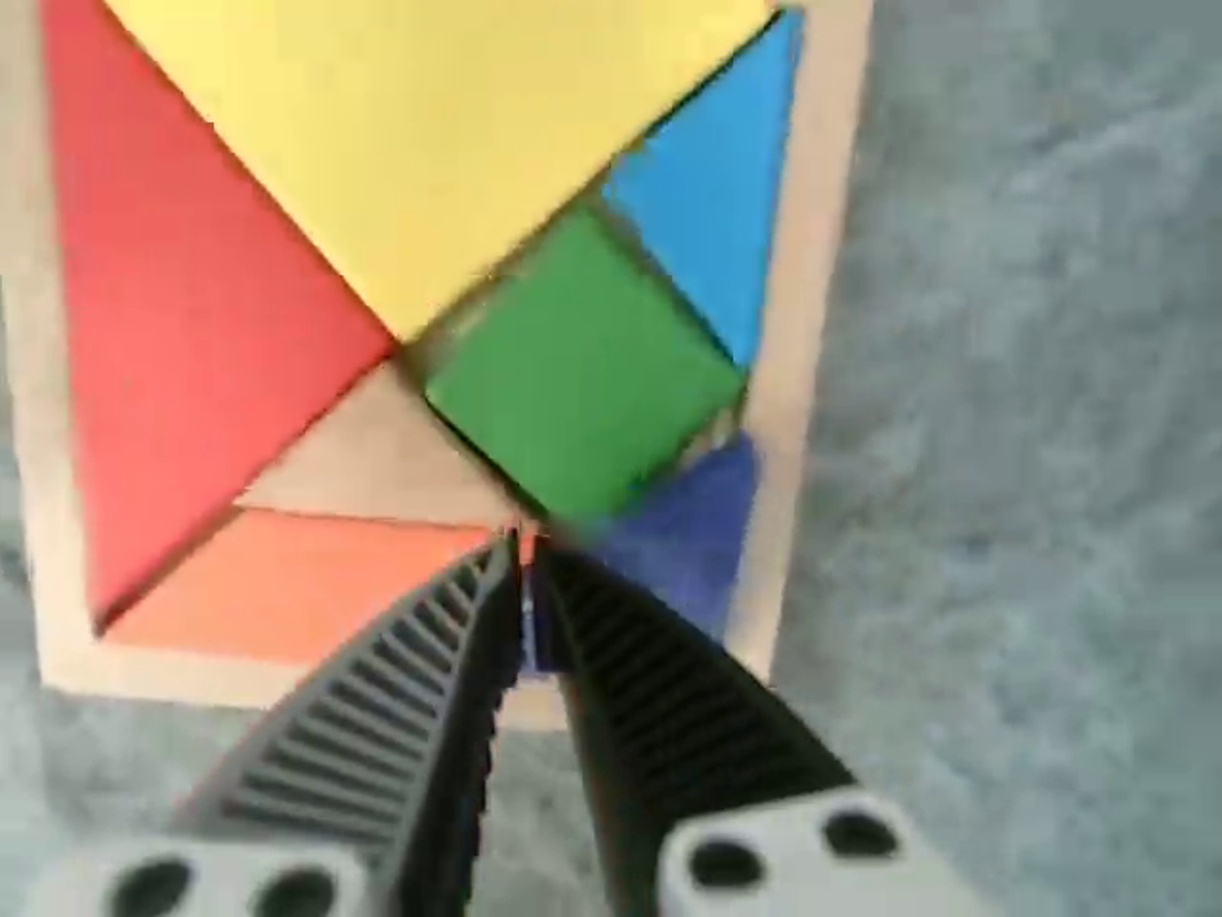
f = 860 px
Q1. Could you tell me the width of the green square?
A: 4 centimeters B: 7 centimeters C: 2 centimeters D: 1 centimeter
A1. A

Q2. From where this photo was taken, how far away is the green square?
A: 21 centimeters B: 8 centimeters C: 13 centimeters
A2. C

